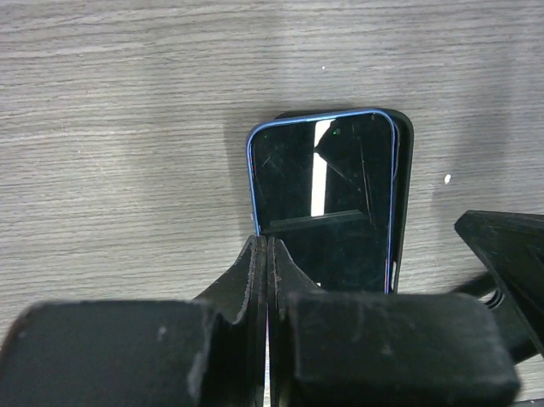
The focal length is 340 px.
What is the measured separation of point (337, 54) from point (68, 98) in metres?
0.13

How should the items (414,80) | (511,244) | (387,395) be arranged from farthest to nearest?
(414,80) → (511,244) → (387,395)

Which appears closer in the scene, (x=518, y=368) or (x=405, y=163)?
(x=518, y=368)

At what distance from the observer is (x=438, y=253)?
0.678 feet

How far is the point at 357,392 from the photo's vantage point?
29 millimetres

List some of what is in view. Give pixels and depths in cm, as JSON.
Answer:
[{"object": "phone case", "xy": [405, 169], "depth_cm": 17.6}]

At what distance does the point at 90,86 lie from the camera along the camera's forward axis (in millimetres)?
155

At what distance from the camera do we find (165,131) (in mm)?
165

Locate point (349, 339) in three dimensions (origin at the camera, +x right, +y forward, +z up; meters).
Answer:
(0.007, 0.032, -0.013)

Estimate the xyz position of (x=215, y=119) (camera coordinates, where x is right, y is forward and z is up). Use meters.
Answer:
(-0.028, 0.166, 0.041)

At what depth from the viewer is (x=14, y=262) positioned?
179 millimetres

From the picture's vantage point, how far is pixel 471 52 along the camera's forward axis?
16.8 cm

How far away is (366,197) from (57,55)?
0.16 meters

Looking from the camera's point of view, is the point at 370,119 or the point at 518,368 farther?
the point at 370,119

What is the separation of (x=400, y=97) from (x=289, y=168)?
0.07m

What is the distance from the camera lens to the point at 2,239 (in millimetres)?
174

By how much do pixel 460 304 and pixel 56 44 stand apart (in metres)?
0.18

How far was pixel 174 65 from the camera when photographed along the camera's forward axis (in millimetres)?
156
